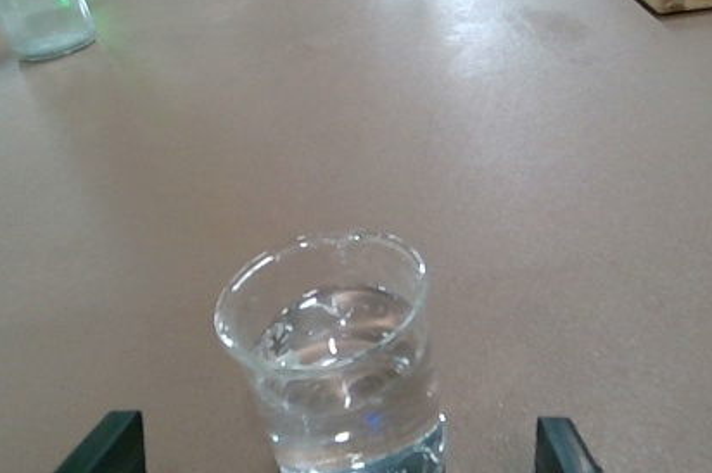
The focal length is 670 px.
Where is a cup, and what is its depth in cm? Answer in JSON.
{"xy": [322, 320], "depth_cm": 18.1}
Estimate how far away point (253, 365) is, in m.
0.148
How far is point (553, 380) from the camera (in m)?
0.191
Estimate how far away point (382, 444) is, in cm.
15.4
